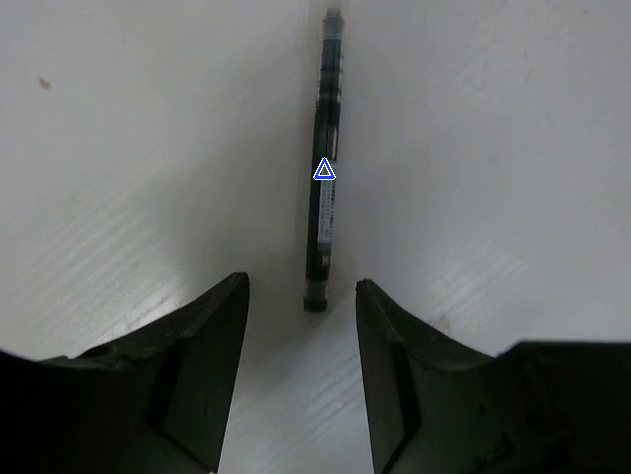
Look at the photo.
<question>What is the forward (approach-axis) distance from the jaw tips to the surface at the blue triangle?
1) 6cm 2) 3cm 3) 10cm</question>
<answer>2) 3cm</answer>
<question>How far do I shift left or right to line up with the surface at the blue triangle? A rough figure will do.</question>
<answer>right 1cm</answer>
